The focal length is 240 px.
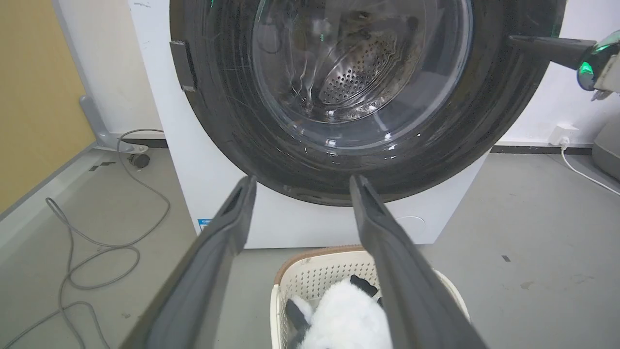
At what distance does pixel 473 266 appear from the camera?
626 mm

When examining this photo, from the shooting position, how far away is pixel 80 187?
2.624ft

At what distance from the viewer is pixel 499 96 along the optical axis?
0.34m

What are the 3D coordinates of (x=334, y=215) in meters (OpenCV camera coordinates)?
(0.059, 0.107, 0.544)

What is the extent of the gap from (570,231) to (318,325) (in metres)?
0.92

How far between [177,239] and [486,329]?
2.565 feet

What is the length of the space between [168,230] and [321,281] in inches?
18.36

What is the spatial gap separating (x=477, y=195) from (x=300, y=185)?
0.77m

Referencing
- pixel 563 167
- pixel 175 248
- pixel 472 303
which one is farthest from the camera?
pixel 563 167

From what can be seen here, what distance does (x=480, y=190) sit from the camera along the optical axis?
2.906 ft

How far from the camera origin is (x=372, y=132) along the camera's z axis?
1.455 feet

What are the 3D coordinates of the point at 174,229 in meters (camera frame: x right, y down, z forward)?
(-0.384, 0.172, 0.678)

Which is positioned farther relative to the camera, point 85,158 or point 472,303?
point 85,158

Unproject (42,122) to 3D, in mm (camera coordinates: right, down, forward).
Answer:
(-804, -143, 675)

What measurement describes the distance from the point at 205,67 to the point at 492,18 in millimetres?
386

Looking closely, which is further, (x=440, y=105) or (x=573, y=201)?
(x=573, y=201)

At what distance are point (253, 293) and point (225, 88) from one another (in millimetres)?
448

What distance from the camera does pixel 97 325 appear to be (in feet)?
1.53

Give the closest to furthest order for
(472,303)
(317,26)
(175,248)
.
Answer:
(317,26) → (472,303) → (175,248)

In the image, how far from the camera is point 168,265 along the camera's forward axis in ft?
1.93

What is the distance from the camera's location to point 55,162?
2.373 ft

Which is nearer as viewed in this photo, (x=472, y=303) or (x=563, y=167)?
(x=472, y=303)

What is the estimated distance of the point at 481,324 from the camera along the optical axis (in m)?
0.51
